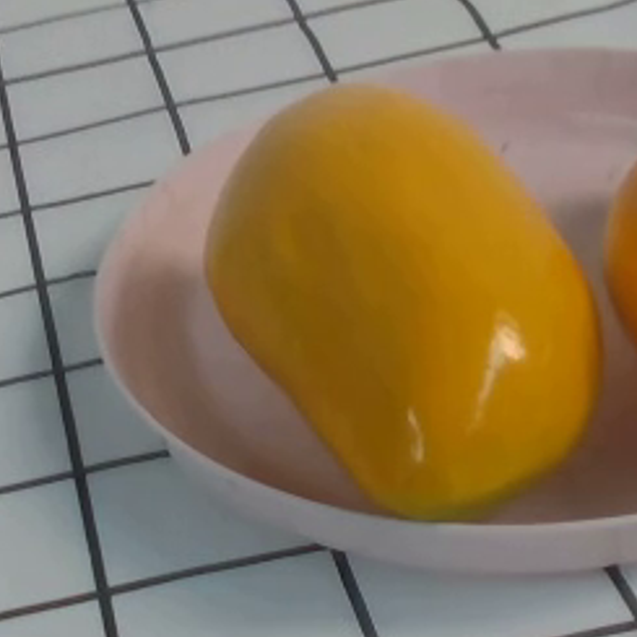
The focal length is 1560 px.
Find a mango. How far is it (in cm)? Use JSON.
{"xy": [396, 282], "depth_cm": 29.0}
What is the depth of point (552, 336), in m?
0.286
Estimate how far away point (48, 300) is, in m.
0.405
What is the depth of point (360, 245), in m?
0.297
